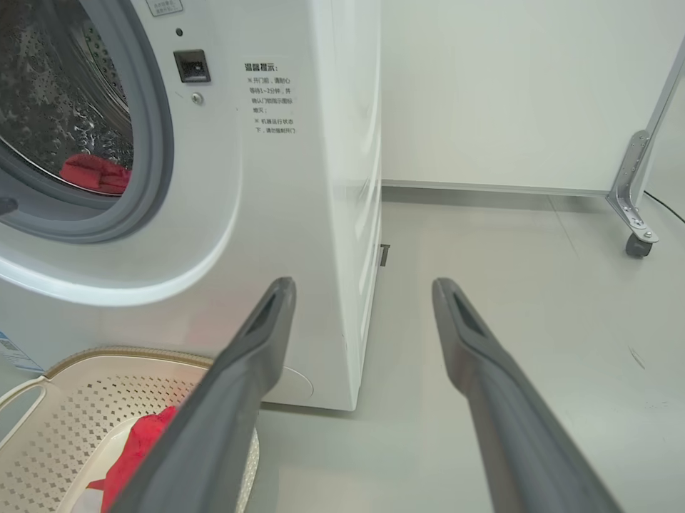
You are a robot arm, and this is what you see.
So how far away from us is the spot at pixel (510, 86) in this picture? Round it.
0.79 m
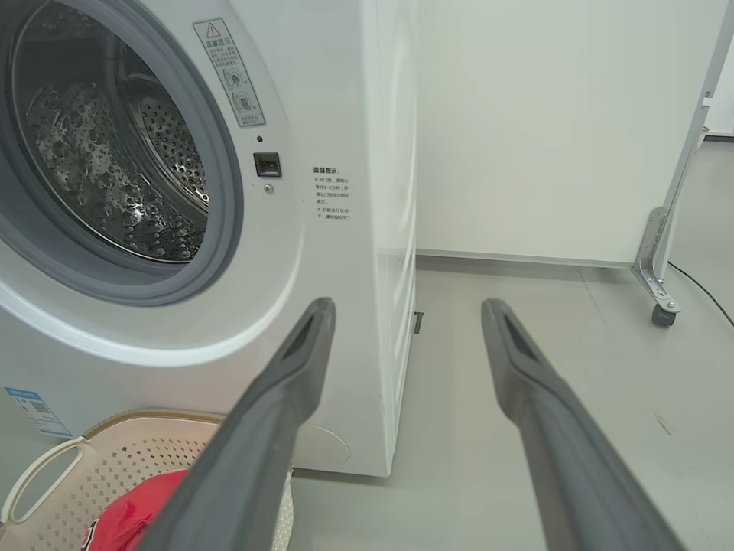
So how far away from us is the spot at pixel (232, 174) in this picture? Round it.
0.35 m
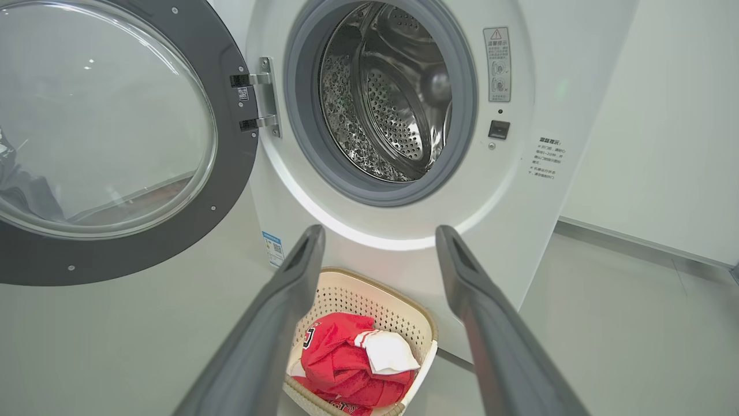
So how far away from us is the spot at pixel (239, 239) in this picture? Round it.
0.93 m
